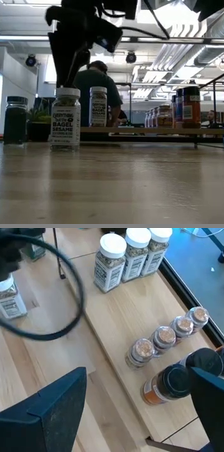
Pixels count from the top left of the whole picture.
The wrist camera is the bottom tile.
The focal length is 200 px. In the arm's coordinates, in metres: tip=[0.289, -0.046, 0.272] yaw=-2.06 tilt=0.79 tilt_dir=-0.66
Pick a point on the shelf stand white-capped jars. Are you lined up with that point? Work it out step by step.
Shelf stand white-capped jars: pixel (128, 250)
Going straight down, the gripper lands at: (99, 414)
Error right in the image ≈ 0.032 m
Error up in the image ≈ 0.273 m
Image right, in the arm's axes = (cos(yaw), sin(yaw)) = (cos(-2.06), sin(-2.06)) = (-0.470, -0.883)
Image up, in the arm's axes = (-sin(yaw), cos(yaw)) = (0.883, -0.470)
Move = error right * image right + error up * image up = 0.032 * (-0.470, -0.883) + 0.273 * (0.883, -0.470) = (0.226, -0.157) m
Target = tip + move = (0.289, -0.046) + (0.226, -0.157) = (0.515, -0.203) m
Length of the move = sqrt(0.226^2 + (-0.157)^2) = 0.275 m
Lined up (within 0.02 m)? 0.275 >= 0.02, so no
